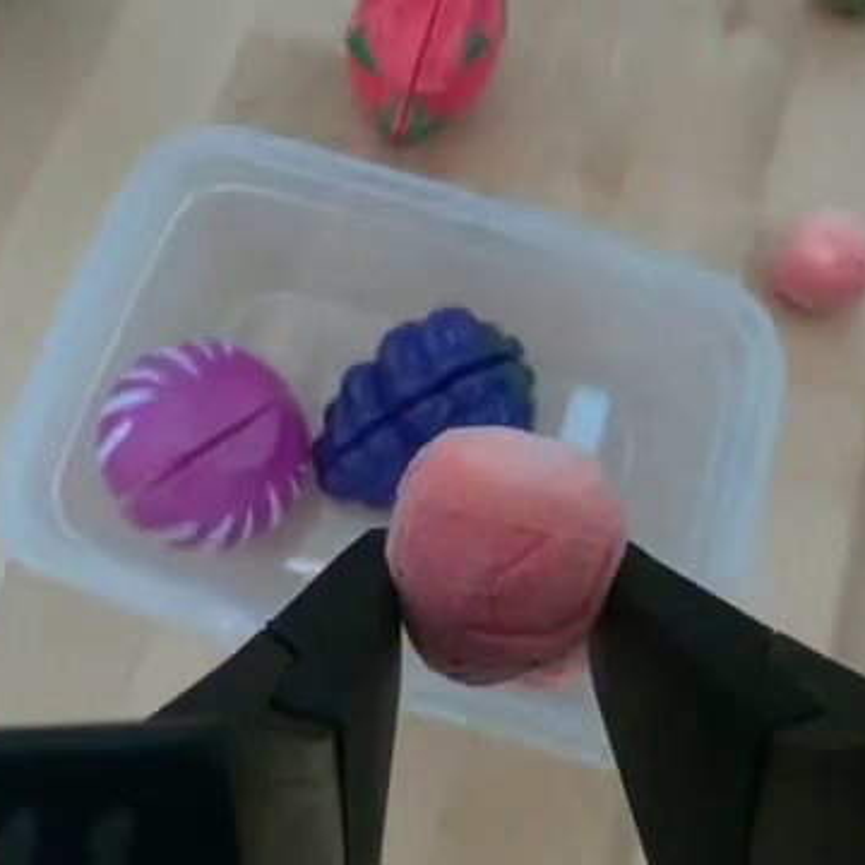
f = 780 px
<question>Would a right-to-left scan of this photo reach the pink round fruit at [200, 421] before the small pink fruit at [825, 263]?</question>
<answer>No.</answer>
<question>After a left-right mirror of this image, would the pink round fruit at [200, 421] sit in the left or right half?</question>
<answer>Right.</answer>
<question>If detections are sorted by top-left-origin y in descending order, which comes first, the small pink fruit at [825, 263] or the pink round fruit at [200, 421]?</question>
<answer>The pink round fruit.</answer>
